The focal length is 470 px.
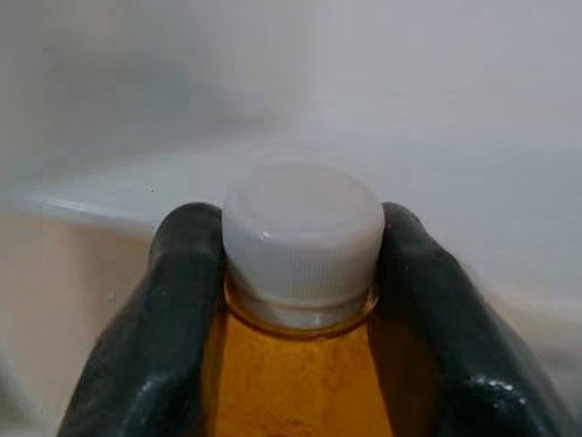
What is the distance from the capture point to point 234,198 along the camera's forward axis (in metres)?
0.080

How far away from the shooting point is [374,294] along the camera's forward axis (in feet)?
0.272

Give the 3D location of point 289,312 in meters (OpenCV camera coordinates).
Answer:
(0.000, 0.015, 0.076)

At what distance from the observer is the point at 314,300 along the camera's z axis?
0.075 meters

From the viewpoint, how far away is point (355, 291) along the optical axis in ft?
0.255

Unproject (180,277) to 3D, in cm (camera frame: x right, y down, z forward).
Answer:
(-1.6, 0.8, 6.7)

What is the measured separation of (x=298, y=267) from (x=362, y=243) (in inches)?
0.43

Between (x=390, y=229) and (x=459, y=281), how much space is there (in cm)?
1.7

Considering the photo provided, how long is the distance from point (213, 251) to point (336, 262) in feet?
0.065

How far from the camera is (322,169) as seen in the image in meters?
0.093

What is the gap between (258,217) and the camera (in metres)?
0.074

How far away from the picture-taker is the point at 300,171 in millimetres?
91

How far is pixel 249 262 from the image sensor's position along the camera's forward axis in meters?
0.074

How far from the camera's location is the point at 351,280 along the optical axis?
0.250ft

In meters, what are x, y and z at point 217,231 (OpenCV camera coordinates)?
(-0.013, 0.002, 0.080)
